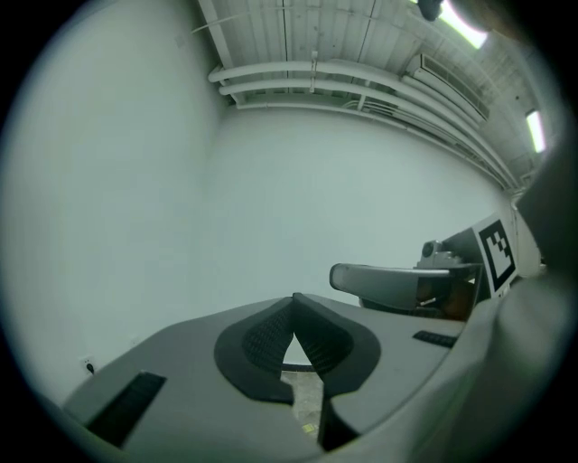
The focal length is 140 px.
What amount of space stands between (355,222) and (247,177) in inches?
36.56

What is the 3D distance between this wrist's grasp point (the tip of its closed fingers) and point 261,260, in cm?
87.6

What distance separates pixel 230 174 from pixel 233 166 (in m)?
0.073

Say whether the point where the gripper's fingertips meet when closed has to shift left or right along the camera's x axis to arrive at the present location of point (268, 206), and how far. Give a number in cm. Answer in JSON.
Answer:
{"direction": "left", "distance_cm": 17.0}

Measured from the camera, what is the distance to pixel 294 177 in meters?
1.035

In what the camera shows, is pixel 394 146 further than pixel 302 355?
Yes

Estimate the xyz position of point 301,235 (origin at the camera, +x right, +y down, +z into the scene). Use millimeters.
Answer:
(78, 29, 966)

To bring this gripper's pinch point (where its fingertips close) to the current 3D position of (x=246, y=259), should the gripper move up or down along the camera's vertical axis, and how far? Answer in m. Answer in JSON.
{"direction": "down", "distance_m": 0.153}

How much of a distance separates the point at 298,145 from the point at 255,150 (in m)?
0.387

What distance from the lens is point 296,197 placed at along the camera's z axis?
100.9 centimetres

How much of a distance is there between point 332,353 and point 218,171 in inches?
52.49

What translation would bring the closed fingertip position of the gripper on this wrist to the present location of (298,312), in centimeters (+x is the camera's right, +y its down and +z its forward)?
(-0.2, 0.8, -1.5)

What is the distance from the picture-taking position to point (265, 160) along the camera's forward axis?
1065 millimetres

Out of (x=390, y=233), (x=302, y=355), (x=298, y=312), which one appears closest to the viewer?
(x=298, y=312)

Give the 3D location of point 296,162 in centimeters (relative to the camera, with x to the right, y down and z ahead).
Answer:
(5.3, -57.6, 105.7)

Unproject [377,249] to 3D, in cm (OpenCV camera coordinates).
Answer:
(67.8, 13.6, 94.3)

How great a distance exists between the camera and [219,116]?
1075 millimetres

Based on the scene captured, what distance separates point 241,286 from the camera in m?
0.919

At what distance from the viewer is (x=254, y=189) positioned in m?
1.028

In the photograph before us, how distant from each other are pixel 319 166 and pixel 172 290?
1470 mm

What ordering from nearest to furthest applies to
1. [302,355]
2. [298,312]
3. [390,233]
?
[298,312] → [302,355] → [390,233]

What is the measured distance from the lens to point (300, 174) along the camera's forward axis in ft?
3.410

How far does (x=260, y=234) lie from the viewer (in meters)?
0.973

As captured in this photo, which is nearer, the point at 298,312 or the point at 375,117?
the point at 298,312

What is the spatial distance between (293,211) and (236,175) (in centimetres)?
57.1

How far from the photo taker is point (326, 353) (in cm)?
6.8
